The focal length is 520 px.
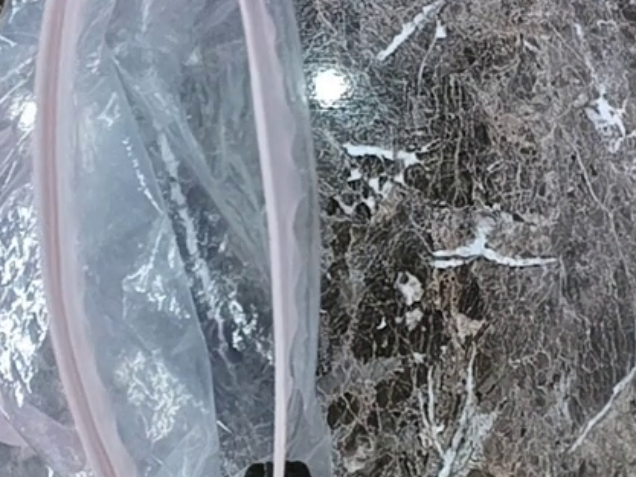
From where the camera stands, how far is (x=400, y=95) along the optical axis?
10.60 inches

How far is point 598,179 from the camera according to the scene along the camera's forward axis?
0.268 meters

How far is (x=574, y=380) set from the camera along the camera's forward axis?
0.256m

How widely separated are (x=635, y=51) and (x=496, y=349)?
20.9 centimetres

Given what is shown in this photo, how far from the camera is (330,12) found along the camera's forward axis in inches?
10.77

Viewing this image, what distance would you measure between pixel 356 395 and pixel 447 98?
0.532 feet

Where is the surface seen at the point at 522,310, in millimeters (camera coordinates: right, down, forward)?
(107, 38, 259)

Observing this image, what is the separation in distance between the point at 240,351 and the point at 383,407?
0.085 metres

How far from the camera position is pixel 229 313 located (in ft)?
0.707

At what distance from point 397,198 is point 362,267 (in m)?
0.039

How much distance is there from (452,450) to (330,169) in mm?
158

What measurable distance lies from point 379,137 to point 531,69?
10.3 cm

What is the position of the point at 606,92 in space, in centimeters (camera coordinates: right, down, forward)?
(17.5, -8.6, 27.5)

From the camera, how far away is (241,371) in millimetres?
211

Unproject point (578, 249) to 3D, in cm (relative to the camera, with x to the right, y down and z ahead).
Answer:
(14.3, 0.7, 26.3)

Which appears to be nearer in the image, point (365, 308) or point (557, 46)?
point (365, 308)

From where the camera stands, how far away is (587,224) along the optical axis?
265mm

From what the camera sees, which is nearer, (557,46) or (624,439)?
(624,439)

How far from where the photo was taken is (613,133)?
27.2 centimetres

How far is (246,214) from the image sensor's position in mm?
221
